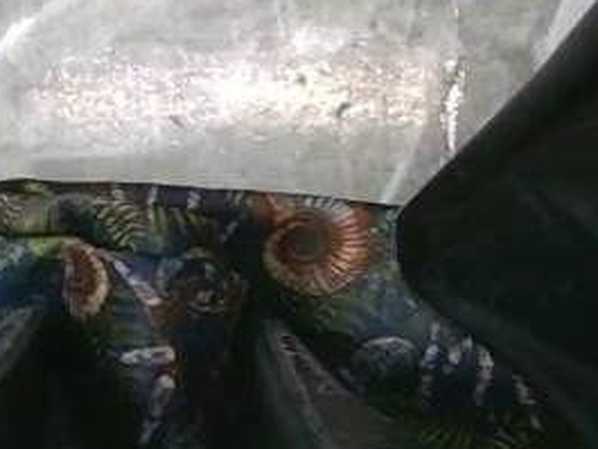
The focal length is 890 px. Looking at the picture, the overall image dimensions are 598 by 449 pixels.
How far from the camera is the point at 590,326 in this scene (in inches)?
3.78

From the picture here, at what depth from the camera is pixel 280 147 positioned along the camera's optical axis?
162mm

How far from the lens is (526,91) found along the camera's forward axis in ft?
0.314

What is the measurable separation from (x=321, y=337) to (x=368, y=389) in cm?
1.2

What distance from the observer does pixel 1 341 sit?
0.401ft

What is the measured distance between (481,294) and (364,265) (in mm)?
39

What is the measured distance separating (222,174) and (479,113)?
0.153ft

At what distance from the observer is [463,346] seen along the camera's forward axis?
0.147 meters

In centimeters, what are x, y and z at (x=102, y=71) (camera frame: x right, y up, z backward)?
(-3.8, 3.0, -16.9)

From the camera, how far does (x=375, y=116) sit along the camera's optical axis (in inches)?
6.21

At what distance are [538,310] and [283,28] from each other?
79 mm

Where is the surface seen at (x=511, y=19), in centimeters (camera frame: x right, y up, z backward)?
(3.5, 3.4, -15.2)

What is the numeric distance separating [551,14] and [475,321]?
0.061 meters

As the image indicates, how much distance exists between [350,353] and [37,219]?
0.057 meters

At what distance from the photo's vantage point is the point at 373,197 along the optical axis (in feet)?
0.520

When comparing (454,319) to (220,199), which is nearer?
(454,319)

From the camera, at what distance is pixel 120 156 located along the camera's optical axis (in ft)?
0.554

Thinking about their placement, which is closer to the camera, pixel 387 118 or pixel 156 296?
pixel 156 296

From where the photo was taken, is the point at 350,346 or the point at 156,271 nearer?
the point at 156,271

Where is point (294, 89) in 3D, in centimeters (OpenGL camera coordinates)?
(-0.1, 2.4, -16.1)

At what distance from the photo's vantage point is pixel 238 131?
163mm
